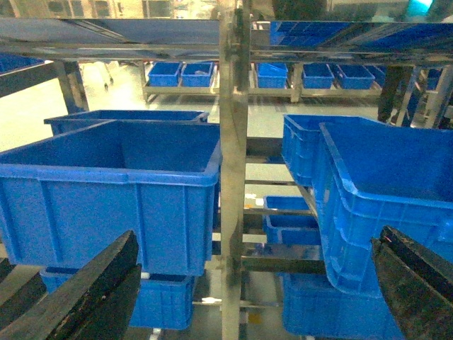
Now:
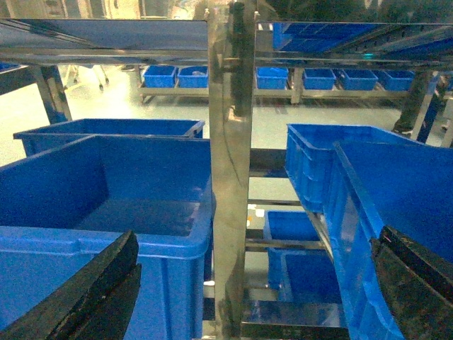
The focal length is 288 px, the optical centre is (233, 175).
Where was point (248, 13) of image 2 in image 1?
[245, 15]
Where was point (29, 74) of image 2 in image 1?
[53, 69]
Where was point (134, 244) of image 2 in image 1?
on the gripper
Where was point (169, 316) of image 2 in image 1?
[188, 236]
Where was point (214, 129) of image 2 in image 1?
[222, 97]
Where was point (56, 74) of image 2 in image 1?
[77, 69]
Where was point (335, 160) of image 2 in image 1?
[320, 138]
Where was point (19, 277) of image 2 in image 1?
[82, 203]
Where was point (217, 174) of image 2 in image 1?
[224, 128]
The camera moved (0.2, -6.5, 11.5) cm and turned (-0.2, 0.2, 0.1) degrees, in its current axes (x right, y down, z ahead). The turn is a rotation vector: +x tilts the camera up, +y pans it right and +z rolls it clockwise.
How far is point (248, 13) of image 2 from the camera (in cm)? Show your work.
In image 1: (245, 15)
Lens distortion: small
Corrected for the turn = (245, 15) rotated by (0.2, -0.2, -0.1) degrees = (244, 14)
Disparity in x = 244 − 248 = -4 px, too small to triangulate
Estimated depth ≈ 20.7 cm
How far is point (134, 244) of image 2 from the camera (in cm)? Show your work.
In image 1: it moves with the camera, so can't triangulate
Estimated depth ≈ 9.8 cm
